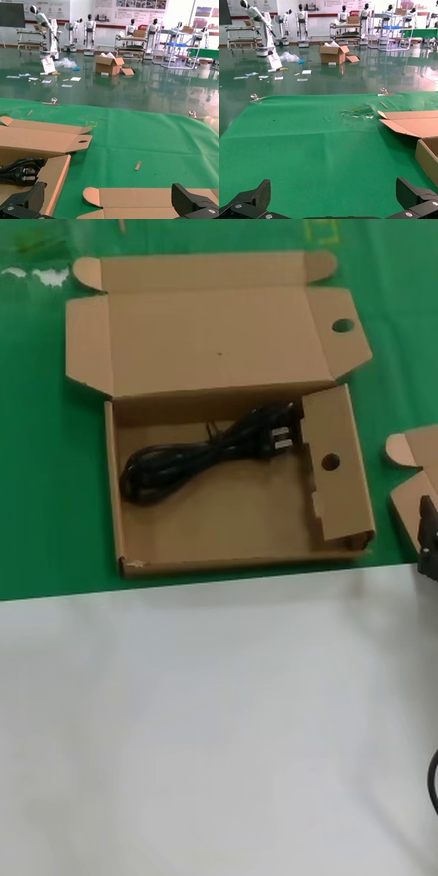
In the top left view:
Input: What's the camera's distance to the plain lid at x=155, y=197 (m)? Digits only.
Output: 0.364
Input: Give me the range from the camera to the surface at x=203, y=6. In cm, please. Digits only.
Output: 514.8
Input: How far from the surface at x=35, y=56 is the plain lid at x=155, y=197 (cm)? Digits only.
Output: 563.3
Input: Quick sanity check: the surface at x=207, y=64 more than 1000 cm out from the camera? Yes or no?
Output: no
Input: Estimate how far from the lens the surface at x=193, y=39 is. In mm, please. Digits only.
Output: 5064
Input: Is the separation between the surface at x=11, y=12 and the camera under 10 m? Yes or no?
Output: yes
